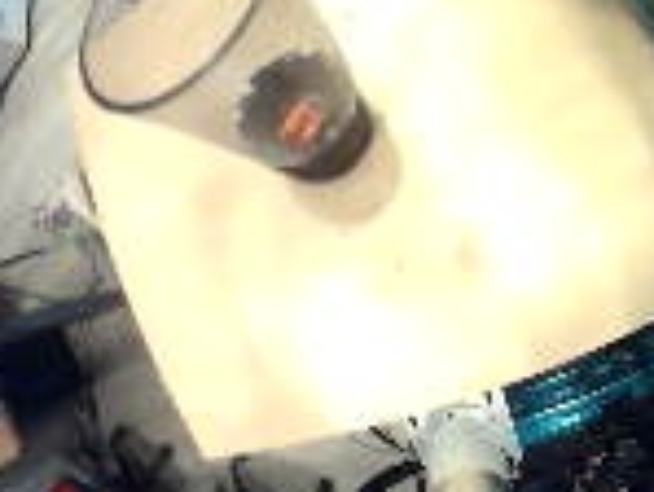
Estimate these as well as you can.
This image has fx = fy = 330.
* **depth to the surface at (335, 278) (mm):** 370
* **Euclidean distance the surface at (265, 107) to the surface at (537, 204) (mm):** 289
* **camera depth of the surface at (537, 204) (mm):** 311
* **straight-line distance the surface at (335, 278) to the surface at (362, 441) (mm):** 1040
* **dist the surface at (379, 142) to the surface at (599, 243) (mm):** 265
